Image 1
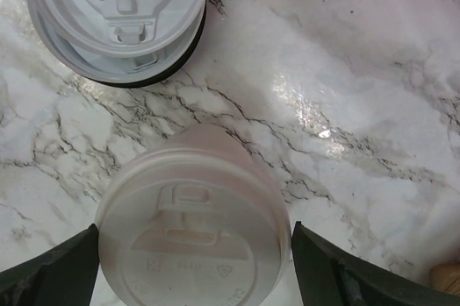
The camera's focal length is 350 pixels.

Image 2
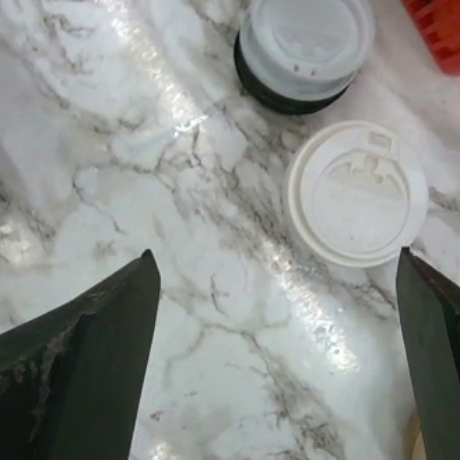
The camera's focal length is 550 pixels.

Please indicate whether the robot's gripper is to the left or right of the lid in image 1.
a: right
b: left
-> a: right
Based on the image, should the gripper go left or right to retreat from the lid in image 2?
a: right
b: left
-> b: left
